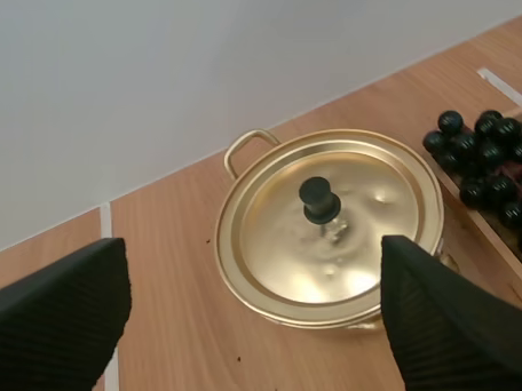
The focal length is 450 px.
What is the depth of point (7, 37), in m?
0.356
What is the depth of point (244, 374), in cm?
32.3
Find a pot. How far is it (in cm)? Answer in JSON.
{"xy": [327, 245], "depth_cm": 29.2}
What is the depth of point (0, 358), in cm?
6.8
